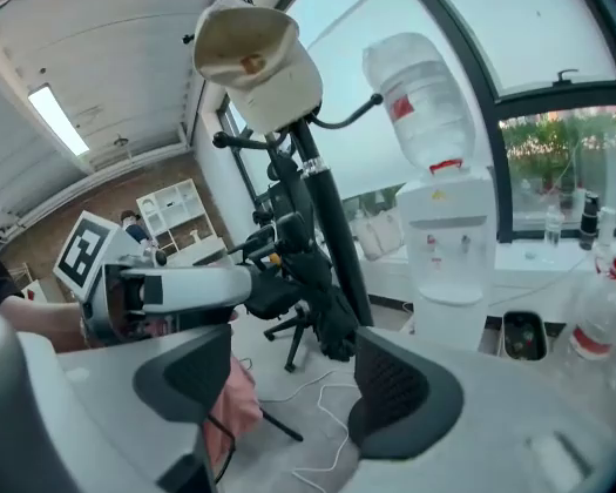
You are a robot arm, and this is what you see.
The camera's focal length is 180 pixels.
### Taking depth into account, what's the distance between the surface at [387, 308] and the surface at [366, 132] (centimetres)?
Roughly 121.6 centimetres.

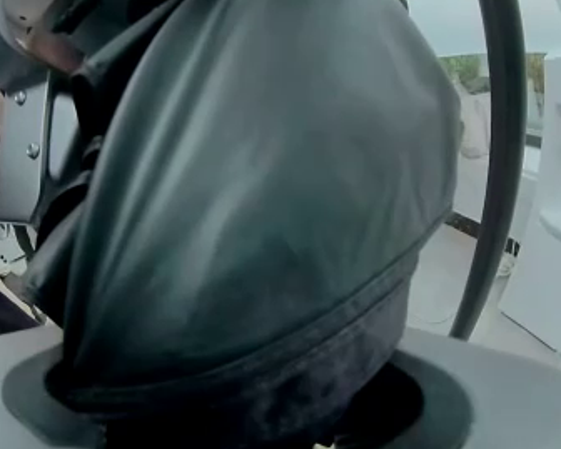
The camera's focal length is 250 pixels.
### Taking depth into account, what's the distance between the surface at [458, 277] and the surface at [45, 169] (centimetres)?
Roughly 127.0 centimetres.

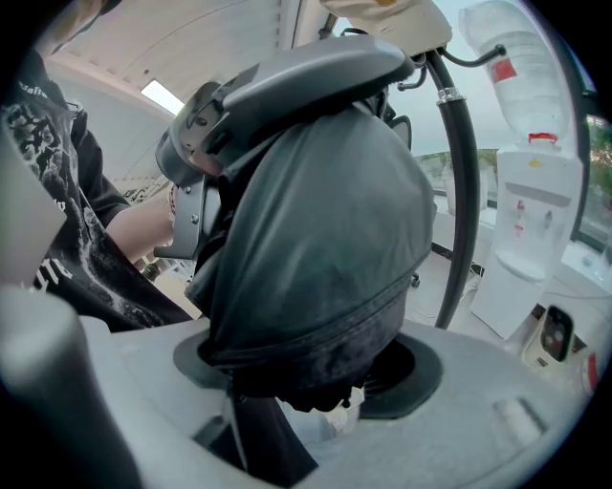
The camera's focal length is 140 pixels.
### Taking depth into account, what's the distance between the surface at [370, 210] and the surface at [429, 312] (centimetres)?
Roughly 102.0 centimetres.

